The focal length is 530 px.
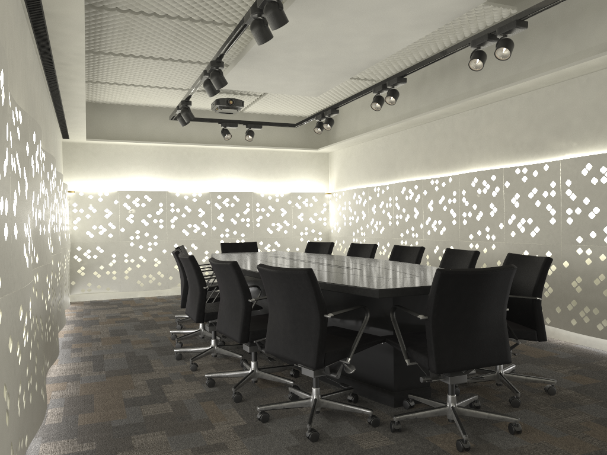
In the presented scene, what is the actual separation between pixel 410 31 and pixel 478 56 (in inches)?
17.8

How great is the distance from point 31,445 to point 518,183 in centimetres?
392

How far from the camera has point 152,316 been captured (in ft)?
18.0

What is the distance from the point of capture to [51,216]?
3470mm

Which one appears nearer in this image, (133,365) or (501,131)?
(133,365)

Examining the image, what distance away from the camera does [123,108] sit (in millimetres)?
6904

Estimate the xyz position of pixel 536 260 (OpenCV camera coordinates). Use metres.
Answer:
(1.28, 0.18, 2.88)

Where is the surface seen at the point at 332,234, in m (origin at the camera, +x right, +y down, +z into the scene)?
(0.43, 0.11, 7.75)

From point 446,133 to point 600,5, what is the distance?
188 centimetres

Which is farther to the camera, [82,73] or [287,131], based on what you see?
[287,131]

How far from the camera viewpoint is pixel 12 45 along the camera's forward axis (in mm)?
2167

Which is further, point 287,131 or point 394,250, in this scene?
point 287,131

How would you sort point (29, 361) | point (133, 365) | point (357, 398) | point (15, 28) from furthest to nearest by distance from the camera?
point (133, 365), point (357, 398), point (15, 28), point (29, 361)

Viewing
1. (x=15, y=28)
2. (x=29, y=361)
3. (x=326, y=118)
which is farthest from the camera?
(x=326, y=118)

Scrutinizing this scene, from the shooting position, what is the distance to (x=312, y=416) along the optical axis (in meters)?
2.35

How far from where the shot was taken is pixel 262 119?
301 inches

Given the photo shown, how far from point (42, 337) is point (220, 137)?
5.17m

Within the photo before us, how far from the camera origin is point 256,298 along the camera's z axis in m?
2.83

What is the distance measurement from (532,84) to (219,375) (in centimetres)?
322

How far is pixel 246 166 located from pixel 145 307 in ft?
8.31

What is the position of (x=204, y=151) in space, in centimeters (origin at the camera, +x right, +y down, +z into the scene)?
(-137, -106, 732)

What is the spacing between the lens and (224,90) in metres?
6.08

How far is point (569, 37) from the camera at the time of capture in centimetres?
401
